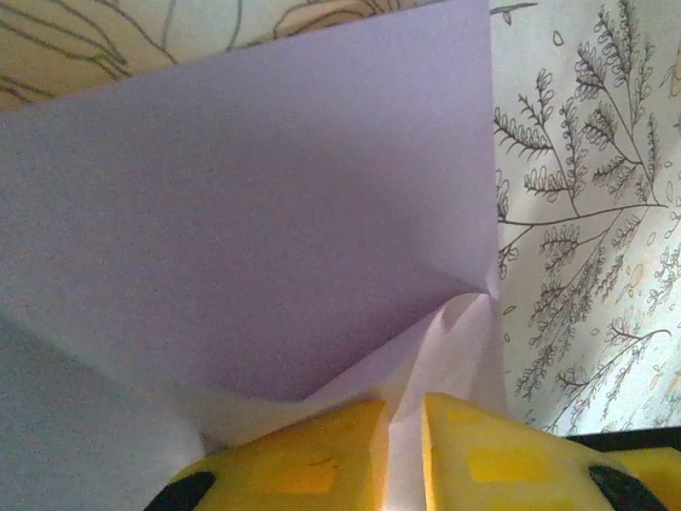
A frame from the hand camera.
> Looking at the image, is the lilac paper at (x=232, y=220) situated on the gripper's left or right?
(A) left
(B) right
(A) left
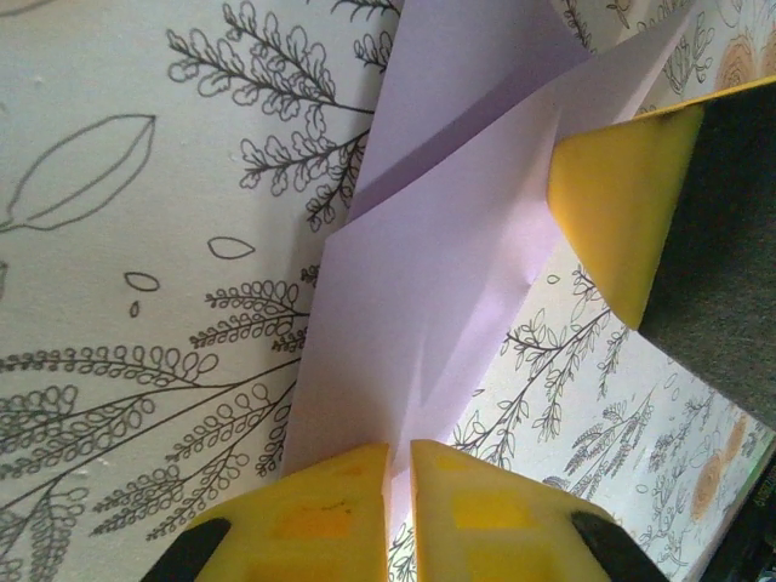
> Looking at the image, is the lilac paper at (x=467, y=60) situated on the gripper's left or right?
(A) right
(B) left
(A) right
